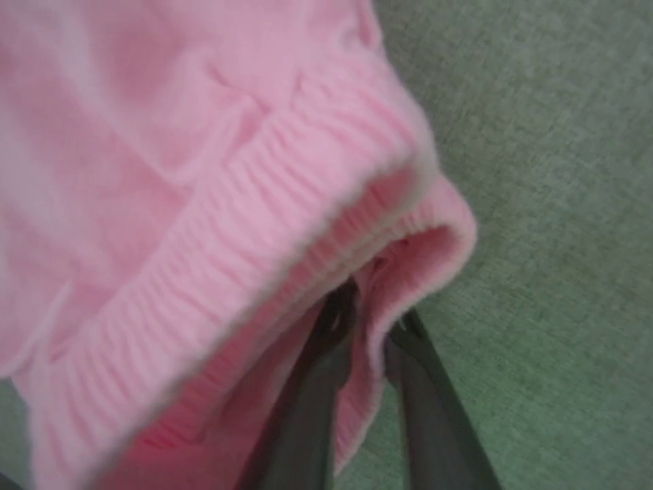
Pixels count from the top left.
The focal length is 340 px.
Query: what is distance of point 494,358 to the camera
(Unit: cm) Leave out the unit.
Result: 9.1
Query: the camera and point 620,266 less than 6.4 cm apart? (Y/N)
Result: N
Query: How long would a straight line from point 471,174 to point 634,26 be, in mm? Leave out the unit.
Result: 58
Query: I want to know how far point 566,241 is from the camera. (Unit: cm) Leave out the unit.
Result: 8.3
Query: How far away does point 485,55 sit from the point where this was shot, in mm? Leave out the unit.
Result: 81
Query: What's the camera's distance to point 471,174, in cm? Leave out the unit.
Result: 8.5
